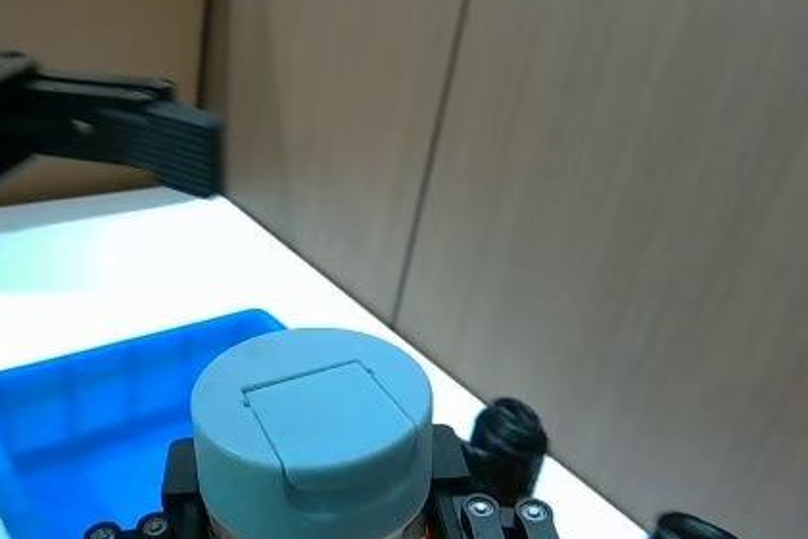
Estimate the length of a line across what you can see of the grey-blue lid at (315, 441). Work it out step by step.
True size ≈ 4.2 cm
Endpoints: (194, 441), (430, 441)
Size in pixels = 430 - 194 = 236 px
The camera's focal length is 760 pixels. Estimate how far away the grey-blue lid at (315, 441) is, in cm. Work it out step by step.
Depth = focal length * true size / size in pixels = 760 * 4.2 / 236 = 13.5 cm
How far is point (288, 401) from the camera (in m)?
0.138
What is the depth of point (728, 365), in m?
0.483
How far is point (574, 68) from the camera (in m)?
0.543
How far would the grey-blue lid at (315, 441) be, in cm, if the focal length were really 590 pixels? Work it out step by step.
Depth = focal length * true size / size in pixels = 590 * 4.2 / 236 = 10.5 cm
